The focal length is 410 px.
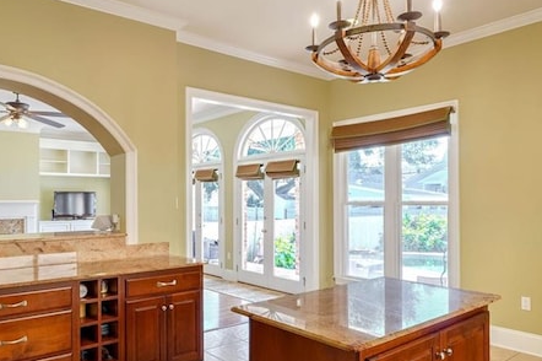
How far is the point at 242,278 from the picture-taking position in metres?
7.13

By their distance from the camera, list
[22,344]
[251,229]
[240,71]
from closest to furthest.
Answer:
[22,344] → [240,71] → [251,229]

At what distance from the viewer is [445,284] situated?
181 inches

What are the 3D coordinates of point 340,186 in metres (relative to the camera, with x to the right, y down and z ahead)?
(0.93, 0.08, 5.66)

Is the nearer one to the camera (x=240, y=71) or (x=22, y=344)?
(x=22, y=344)

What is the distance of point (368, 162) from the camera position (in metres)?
5.43

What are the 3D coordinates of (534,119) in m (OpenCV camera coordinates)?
(2.42, -0.55, 4.01)

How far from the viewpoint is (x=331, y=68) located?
2385 mm

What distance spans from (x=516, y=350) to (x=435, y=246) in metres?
1.24

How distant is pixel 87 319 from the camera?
9.38ft

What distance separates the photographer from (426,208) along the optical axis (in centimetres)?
481

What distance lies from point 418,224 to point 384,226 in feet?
1.43

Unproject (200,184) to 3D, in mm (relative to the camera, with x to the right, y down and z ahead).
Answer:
(-1412, 94, 8156)

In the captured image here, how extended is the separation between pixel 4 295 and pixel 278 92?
374 centimetres

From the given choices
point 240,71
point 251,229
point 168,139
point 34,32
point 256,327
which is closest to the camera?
point 256,327

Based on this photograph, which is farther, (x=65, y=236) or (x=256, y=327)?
(x=65, y=236)

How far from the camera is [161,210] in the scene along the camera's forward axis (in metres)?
3.83

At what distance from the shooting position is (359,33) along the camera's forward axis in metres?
1.99

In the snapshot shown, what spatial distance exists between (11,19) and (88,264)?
196 cm

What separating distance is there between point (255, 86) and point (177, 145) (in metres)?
1.36

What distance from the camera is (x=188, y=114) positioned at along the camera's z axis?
4276 mm

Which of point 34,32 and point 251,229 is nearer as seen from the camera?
point 34,32

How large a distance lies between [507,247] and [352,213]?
190cm
